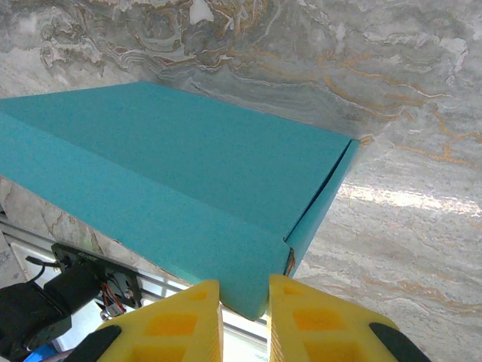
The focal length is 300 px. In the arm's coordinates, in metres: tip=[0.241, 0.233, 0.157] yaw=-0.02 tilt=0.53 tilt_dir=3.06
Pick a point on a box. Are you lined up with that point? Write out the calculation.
Box: at (216, 188)
Where the gripper would land: (245, 292)
Error right in the picture ≈ -0.026 m
Error up in the picture ≈ 0.020 m
Picture right, in the arm's axes = (cos(yaw), sin(yaw)) = (cos(-0.02), sin(-0.02)) = (1.000, -0.020)
Picture up, in the arm's axes = (-sin(yaw), cos(yaw)) = (0.020, 1.000)
Move = error right * picture right + error up * picture up = -0.026 * (1.000, -0.020) + 0.020 * (0.020, 1.000) = (-0.026, 0.021) m
Target = tip + move = (0.241, 0.233) + (-0.026, 0.021) = (0.215, 0.254) m
Length of the move = sqrt((-0.026)^2 + 0.021^2) = 0.033 m
Lined up (within 0.02 m)? 0.033 >= 0.02, so no
